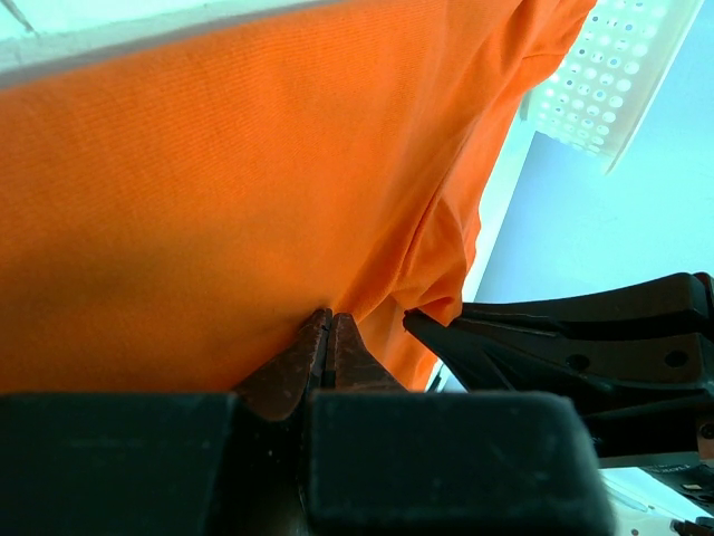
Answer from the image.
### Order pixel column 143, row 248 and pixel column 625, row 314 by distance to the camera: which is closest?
pixel column 143, row 248

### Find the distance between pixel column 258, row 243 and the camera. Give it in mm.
98

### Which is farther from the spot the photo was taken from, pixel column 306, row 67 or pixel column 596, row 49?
pixel column 596, row 49

